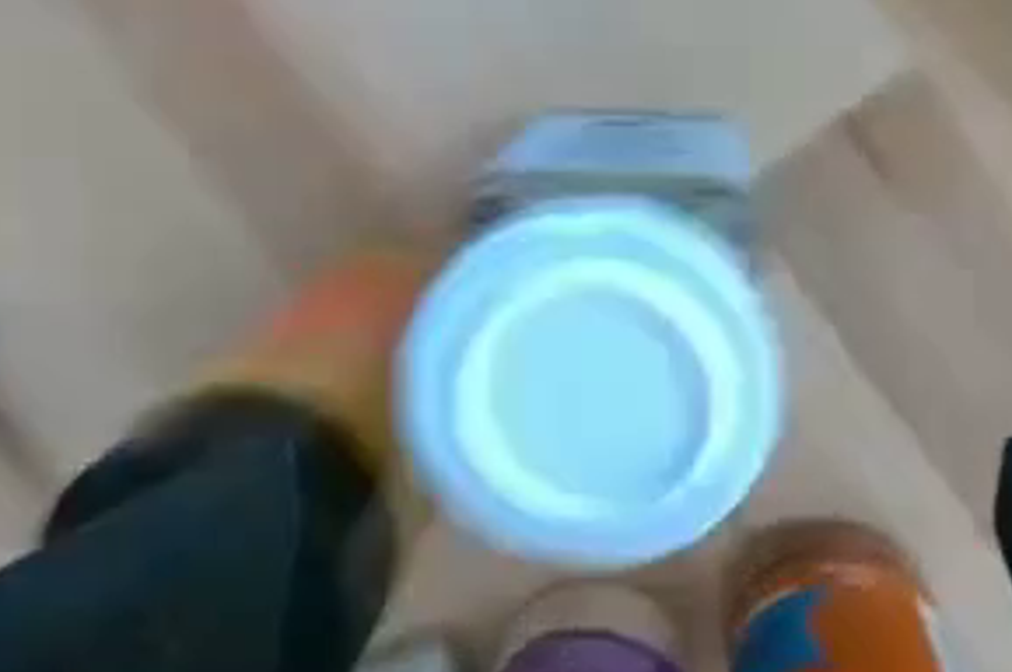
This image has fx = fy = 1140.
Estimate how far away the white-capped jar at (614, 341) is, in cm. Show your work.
Real size ≈ 4.4 cm
Endpoints: (404, 341), (779, 341)
Size in the image = 779 - 404 = 375 px
Distance = focal length · real size / size in the image = 1140 · 4.4 / 375 = 13.4 cm
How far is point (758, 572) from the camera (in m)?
0.24
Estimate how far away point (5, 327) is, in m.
0.26
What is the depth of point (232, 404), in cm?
15.3
